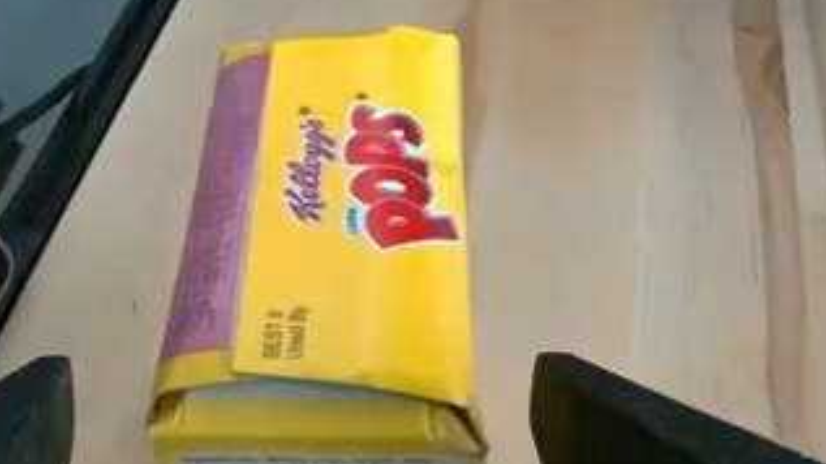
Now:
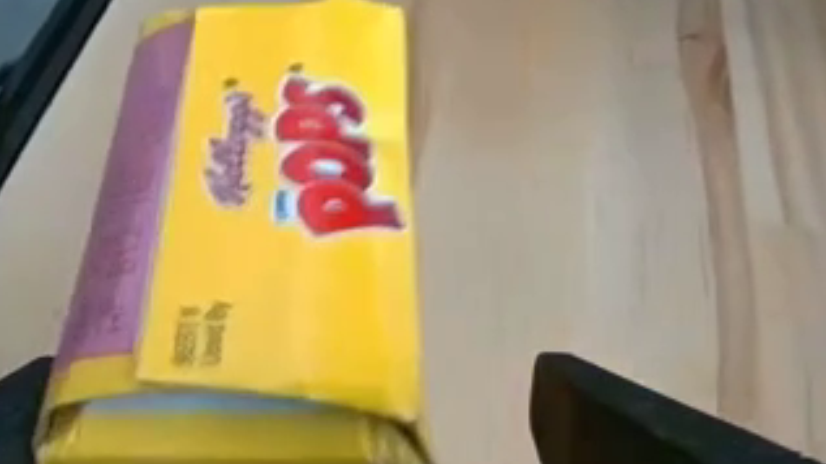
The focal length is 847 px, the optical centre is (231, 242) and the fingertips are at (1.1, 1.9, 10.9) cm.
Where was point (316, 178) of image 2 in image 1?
[381, 197]
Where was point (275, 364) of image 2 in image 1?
[348, 358]
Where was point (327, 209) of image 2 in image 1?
[391, 224]
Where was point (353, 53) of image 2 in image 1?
[411, 81]
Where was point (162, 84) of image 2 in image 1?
[244, 112]
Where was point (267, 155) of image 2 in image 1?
[338, 176]
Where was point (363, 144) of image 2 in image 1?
[422, 164]
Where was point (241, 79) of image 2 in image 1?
[313, 107]
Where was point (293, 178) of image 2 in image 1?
[361, 197]
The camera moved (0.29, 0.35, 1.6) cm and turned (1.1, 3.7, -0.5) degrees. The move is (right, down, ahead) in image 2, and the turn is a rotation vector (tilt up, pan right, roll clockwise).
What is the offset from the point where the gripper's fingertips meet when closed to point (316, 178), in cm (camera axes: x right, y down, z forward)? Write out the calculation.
In image 1: (381, 197)
Lens distortion: small
Corrected for the turn = (381, 197) rotated by (-1.1, -3.7, 0.5) degrees = (325, 215)
Disparity in y = 215 - 178 = 37 px
Pixels from centre = 215 - 242 = -27 px
Depth = (focal length · move down - pixels from centre · move ahead) / disparity = (847 · 0.35 - (-27) · 1.6) / 37 = (296.45 - (-43.2)) / 37 = 339.65 / 37 = 9.2 cm
Right of the camera = (x - centre x) · depth / focal length = (316 - 231) · 9.2 / 847 = 0.9 cm
Down from the camera = (y - centre y) · depth / focal length = (178 - 242) · 9.2 / 847 = -0.7 cm
From the fingertips = (right, down, depth) - fingertips = (0.9, -0.7, 9.2) - (1.1, 1.9, 10.9) = (-0.2, -2.6, -1.7) cm
Would closing now pinch that exact spot? no
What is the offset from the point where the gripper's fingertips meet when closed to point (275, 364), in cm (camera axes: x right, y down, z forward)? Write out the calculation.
In image 1: (348, 358)
Lens distortion: small
Corrected for the turn = (348, 358) rotated by (-1.1, -3.7, 0.5) degrees = (292, 375)
Disparity in x = 292 - 275 = 17 px
Pixels from centre = 292 - 231 = 61 px
Depth = (focal length · move right - pixels from centre · move ahead) / disparity = (847 · 0.29 - 61 · 1.6) / 17 = (245.63 - 97.6) / 17 = 148.03 / 17 = 8.7 cm
Right of the camera = (x - centre x) · depth / focal length = (275 - 231) · 8.7 / 847 = 0.5 cm
Down from the camera = (y - centre y) · depth / focal length = (364 - 242) · 8.7 / 847 = 1.3 cm
From the fingertips = (right, down, depth) - fingertips = (0.5, 1.3, 8.7) - (1.1, 1.9, 10.9) = (-0.6, -0.6, -2.2) cm
Would closing now pinch that exact spot? maybe
